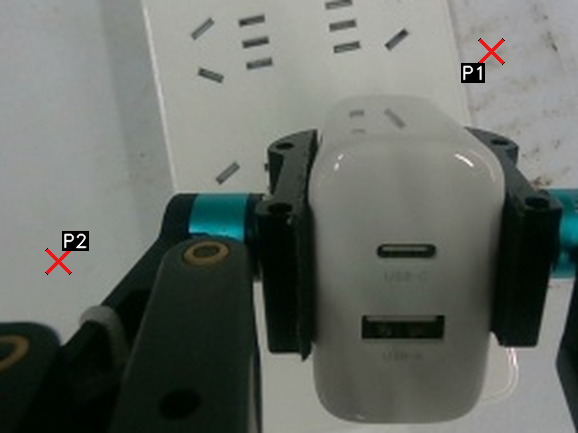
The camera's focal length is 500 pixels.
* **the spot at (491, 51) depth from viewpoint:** 161 millimetres
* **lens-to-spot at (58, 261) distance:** 182 millimetres
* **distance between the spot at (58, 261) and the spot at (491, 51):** 164 millimetres
